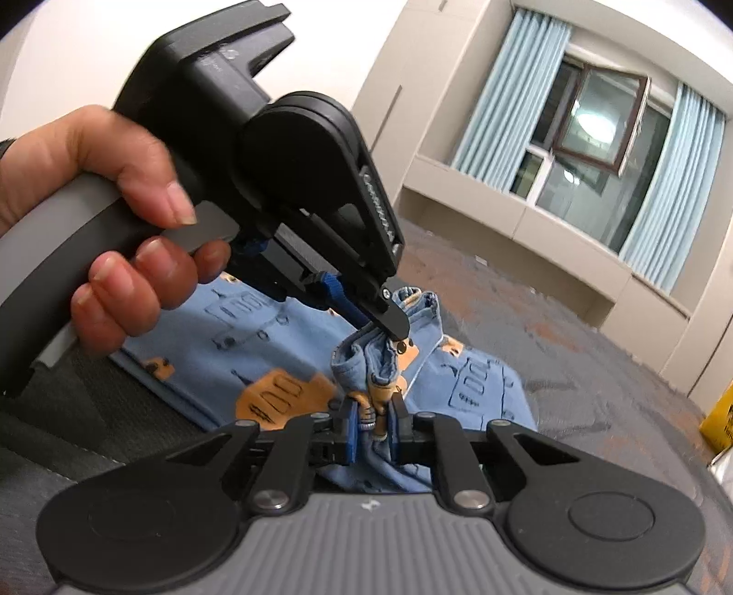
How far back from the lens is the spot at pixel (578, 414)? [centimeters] The depth of the spot at pixel (578, 414) is 34.4 cm.
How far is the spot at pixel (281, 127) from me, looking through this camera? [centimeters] The spot at pixel (281, 127) is at a depth of 10.7 cm.
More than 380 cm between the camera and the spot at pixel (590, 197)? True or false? false
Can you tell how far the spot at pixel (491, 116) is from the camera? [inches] The distance from the camera to the spot at pixel (491, 116) is 79.8 in.
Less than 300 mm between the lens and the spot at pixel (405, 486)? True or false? true
